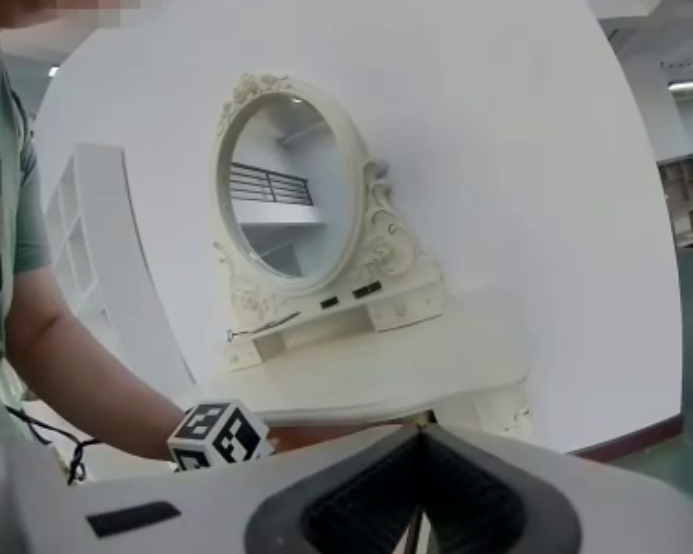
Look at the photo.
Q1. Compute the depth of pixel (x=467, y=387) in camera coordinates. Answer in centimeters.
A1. 28

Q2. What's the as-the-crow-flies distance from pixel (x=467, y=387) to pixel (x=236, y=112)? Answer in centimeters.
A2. 98

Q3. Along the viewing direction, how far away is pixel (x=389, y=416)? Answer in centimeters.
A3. 33

